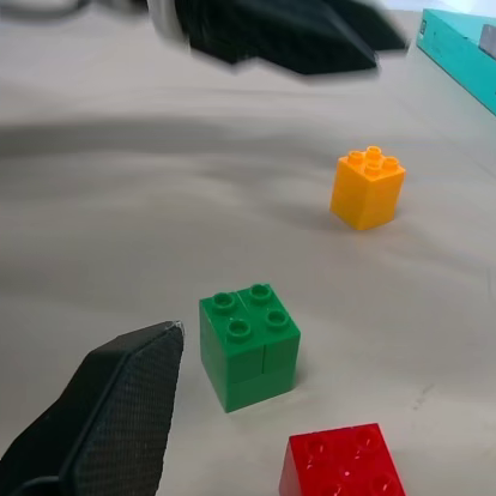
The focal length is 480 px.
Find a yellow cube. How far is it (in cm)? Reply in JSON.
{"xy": [367, 187], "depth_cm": 26.4}
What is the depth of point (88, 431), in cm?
6.0
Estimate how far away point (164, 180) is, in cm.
29.0
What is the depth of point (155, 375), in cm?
8.3
